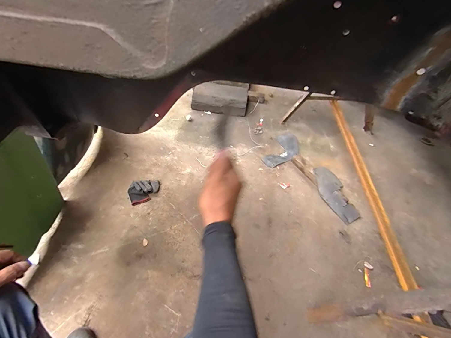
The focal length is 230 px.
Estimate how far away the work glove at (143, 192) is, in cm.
101.7
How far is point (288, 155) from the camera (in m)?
1.302
